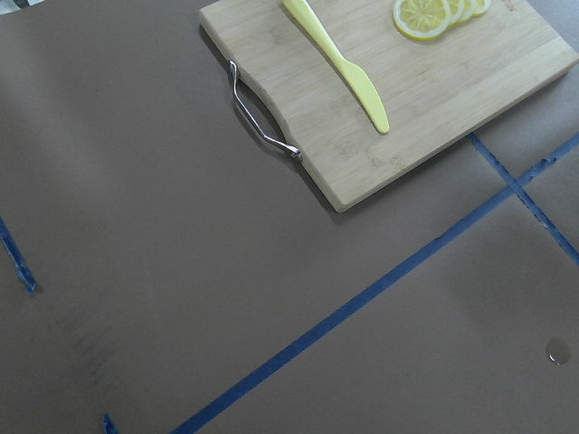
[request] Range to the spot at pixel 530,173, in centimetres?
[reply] 41
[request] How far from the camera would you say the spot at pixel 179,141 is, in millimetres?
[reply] 375
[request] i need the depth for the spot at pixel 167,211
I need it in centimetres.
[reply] 35
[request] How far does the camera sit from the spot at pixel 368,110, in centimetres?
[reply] 39
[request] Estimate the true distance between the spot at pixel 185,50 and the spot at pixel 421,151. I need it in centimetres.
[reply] 24
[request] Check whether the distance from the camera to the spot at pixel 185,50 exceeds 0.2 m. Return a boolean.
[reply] True
